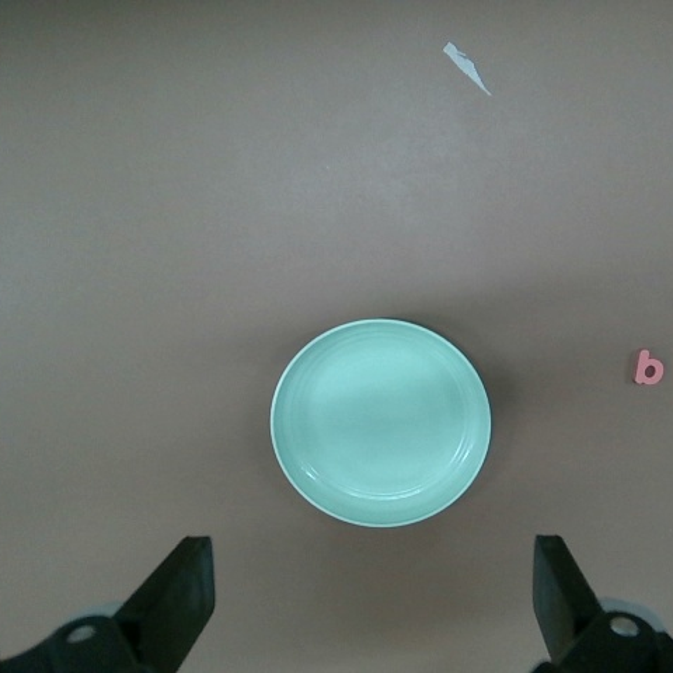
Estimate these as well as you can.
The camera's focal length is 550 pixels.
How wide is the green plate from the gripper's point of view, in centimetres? 19.7 cm
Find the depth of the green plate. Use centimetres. 50.6 cm
